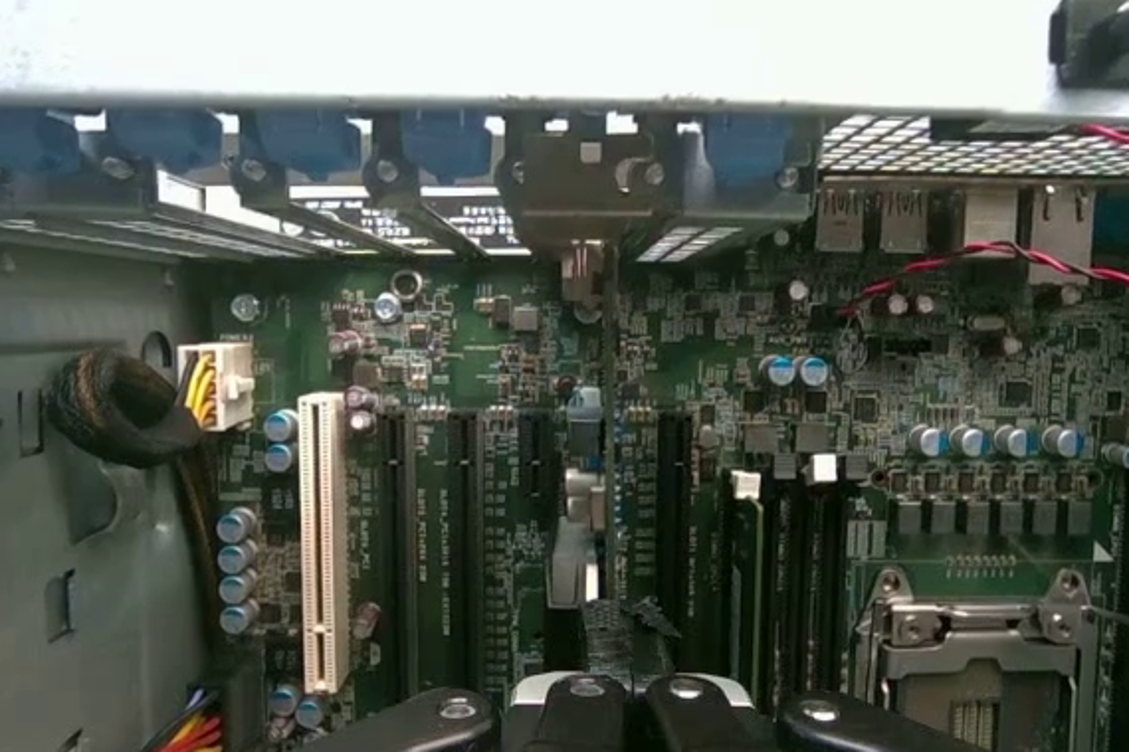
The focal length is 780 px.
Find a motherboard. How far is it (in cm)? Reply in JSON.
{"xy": [817, 483], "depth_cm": 21.7}
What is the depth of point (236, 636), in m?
0.230
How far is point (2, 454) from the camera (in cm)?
15.6
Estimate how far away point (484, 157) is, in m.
0.113
